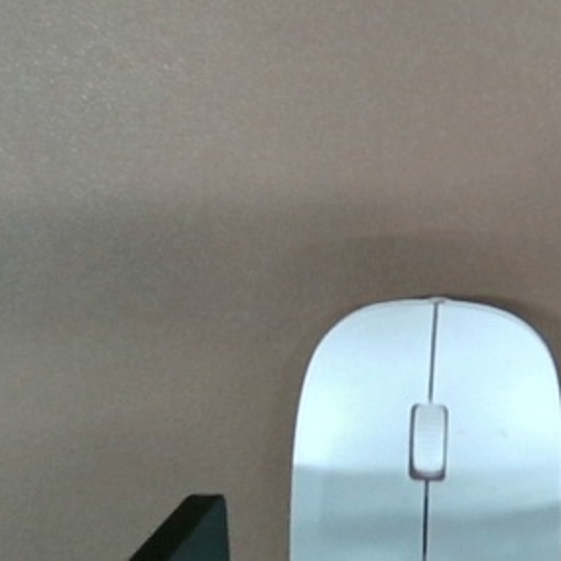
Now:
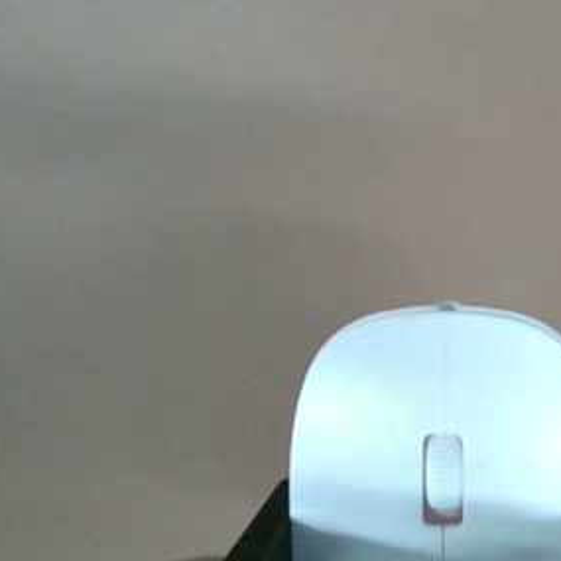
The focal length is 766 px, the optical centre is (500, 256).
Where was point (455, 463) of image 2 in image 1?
moved
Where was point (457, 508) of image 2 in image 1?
moved
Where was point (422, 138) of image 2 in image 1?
out of view
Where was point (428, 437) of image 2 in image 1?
moved
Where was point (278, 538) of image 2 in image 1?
on the gripper
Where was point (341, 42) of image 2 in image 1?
out of view
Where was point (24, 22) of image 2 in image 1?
out of view
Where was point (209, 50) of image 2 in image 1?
out of view
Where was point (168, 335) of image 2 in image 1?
out of view
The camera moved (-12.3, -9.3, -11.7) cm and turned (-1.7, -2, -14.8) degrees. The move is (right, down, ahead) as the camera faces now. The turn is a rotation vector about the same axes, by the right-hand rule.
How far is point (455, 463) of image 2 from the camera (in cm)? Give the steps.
Same point in image 1: it moved, so can't triangulate
Depth by eye: about 12.9 cm
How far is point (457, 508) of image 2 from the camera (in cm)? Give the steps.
Same point in image 1: it moved, so can't triangulate
Depth by eye: about 12.9 cm
